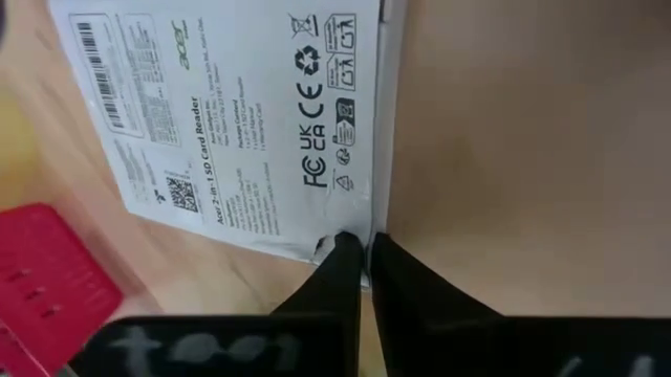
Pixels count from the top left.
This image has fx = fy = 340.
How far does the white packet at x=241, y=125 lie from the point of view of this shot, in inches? 4.3 inches.
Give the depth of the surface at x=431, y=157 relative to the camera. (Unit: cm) The depth is 9.6 centimeters.
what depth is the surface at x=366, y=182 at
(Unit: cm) It's about 9.9 centimeters away.
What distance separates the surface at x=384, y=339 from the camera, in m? Roughly 0.088 meters from the viewpoint.
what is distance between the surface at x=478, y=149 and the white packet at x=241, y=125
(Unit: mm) My estimate is 71 millimeters.
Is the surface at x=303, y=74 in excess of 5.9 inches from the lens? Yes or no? No.
